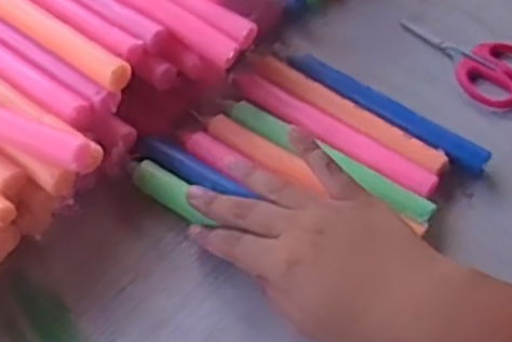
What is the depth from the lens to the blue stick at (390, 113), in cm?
54.6
